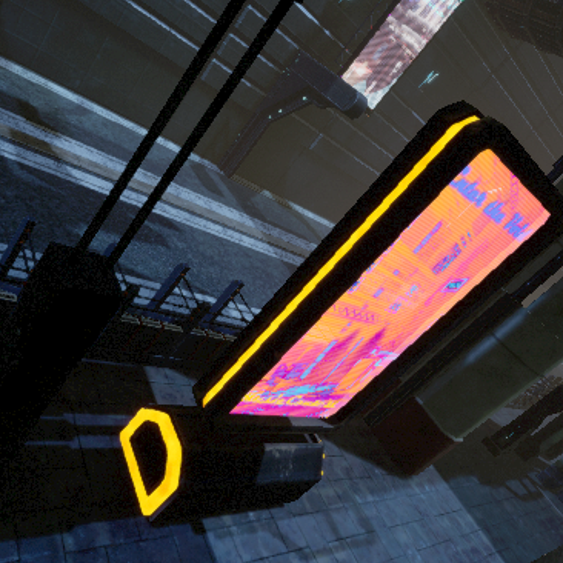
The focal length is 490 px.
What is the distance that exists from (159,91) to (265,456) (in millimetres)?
13284

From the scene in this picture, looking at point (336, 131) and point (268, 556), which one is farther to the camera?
point (336, 131)

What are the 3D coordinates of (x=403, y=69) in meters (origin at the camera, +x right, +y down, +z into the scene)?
(4.46, -8.06, 19.34)

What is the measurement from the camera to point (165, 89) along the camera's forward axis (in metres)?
15.5

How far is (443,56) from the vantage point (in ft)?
68.1

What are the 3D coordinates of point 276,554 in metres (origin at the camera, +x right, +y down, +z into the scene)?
(-0.11, 3.27, 6.04)

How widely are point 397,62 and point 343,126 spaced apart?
3.04 m

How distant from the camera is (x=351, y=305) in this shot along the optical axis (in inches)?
631

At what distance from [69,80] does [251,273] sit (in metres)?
8.10

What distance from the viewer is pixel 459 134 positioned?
3773 mm

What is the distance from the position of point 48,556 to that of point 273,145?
17.3 m

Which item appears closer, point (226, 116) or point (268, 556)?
point (268, 556)

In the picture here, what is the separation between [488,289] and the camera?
5.68 metres

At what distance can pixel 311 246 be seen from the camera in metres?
18.4

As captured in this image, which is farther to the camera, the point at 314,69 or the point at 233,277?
the point at 314,69

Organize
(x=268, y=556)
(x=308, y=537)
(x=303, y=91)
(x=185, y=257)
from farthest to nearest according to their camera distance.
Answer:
(x=303, y=91) > (x=185, y=257) > (x=308, y=537) > (x=268, y=556)

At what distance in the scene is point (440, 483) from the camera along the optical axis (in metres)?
10.6

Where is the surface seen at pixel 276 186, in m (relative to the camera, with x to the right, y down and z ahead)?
(-0.37, -4.08, 21.07)

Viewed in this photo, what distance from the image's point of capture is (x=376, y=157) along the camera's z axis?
22617 millimetres

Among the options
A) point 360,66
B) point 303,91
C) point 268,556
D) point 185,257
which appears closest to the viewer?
point 268,556

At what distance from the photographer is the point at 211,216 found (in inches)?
538

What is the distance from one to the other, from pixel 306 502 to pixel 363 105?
11771 mm

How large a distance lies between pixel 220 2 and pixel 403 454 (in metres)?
13.1
